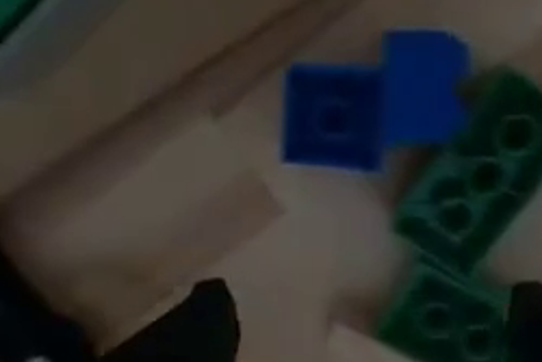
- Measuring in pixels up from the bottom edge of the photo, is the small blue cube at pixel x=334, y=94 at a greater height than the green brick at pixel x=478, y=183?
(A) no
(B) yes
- (B)
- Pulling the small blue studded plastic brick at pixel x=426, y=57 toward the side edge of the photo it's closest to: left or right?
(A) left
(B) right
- (B)
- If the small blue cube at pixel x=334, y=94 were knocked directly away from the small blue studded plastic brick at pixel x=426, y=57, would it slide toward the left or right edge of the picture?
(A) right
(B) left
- (B)
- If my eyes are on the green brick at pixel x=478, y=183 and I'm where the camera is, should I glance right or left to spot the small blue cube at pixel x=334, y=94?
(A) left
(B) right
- (A)
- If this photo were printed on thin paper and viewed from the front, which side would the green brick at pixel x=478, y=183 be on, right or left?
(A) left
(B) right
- (B)
